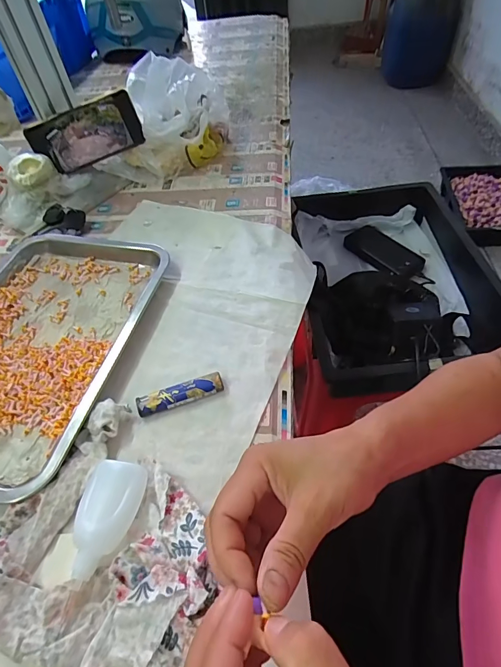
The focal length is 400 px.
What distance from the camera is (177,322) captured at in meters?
0.43

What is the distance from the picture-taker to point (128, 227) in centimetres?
54.3

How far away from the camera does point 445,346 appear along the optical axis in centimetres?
63.5

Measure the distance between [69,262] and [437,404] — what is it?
0.45m

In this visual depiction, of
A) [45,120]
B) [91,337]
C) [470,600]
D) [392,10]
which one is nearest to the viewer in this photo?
[470,600]

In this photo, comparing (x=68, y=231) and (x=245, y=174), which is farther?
(x=245, y=174)

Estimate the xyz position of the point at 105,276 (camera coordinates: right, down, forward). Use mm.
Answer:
(-178, -70, 484)

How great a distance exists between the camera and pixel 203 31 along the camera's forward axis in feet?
3.38

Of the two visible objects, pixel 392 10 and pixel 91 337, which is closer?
pixel 91 337

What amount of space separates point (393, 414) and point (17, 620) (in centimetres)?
29.3

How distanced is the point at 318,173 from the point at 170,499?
1738mm

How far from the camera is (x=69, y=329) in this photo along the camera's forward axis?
43.6 cm

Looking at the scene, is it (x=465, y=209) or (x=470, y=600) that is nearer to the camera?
(x=470, y=600)

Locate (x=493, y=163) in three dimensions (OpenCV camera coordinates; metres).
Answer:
(1.004, -0.701, 1.629)

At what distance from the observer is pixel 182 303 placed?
0.45 meters

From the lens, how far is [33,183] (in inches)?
21.87

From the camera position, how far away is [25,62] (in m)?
0.55

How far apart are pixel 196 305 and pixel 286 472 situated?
25.0 cm

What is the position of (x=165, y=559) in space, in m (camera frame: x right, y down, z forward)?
(-0.059, 0.158, 0.276)

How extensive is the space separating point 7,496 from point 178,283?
0.882 ft

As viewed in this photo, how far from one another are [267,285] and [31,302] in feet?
0.92

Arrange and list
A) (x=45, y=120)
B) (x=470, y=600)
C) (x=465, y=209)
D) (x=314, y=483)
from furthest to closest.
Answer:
1. (x=465, y=209)
2. (x=45, y=120)
3. (x=470, y=600)
4. (x=314, y=483)

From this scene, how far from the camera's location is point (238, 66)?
87.1 centimetres
